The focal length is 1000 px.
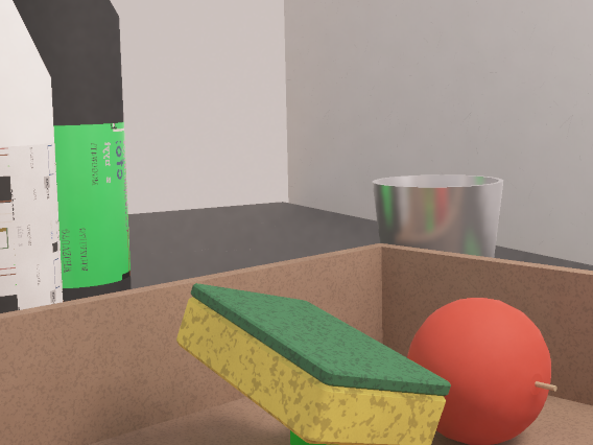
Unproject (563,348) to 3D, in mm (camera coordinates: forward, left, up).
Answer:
(550, -147, -69)

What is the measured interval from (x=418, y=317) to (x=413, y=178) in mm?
125

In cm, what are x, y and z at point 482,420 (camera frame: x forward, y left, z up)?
(45.7, -8.5, -9.1)

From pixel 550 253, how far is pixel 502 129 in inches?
5.91

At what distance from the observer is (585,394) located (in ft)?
1.78

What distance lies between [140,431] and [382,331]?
19.4cm

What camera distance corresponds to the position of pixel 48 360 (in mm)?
479

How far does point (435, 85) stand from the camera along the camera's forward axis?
120.0 centimetres

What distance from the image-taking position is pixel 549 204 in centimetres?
103.9

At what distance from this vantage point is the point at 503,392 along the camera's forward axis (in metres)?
0.45

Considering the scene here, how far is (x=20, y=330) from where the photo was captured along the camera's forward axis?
0.47 m

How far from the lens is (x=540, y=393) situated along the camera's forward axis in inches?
18.41

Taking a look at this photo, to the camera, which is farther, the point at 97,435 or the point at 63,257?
the point at 63,257

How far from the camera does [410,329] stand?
0.63m

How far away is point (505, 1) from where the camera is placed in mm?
1074

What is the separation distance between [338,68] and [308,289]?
84.7cm

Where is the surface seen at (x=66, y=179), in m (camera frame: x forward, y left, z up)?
(0.697, 0.161, 0.030)

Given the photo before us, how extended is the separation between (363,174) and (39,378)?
3.039 ft

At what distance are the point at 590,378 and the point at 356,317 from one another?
0.15m
